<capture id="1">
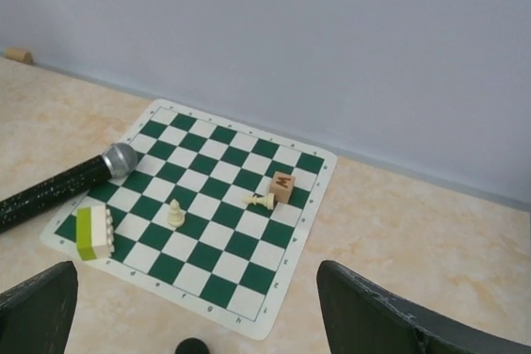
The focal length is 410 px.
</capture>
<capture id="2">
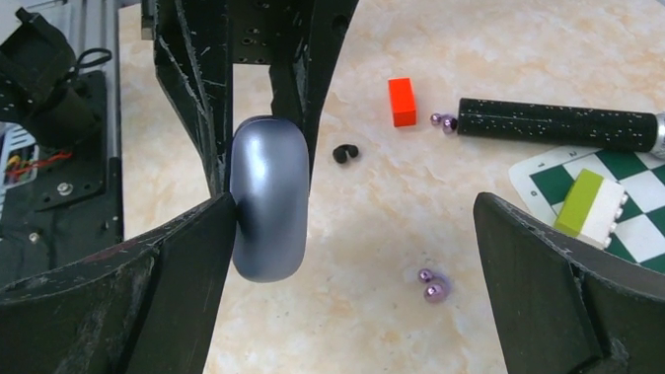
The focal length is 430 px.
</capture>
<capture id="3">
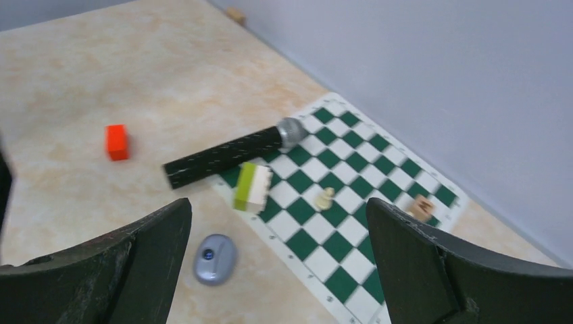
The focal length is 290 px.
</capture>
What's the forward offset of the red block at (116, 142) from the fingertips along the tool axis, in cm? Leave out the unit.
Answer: 21.9
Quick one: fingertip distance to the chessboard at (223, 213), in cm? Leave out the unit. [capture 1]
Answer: 43.5
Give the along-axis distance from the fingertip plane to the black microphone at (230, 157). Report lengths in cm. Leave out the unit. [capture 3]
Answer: 20.9
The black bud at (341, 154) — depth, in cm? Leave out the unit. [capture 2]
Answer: 44.5
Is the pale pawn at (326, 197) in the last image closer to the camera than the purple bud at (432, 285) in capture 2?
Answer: no
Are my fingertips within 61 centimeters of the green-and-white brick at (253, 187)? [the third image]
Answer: yes
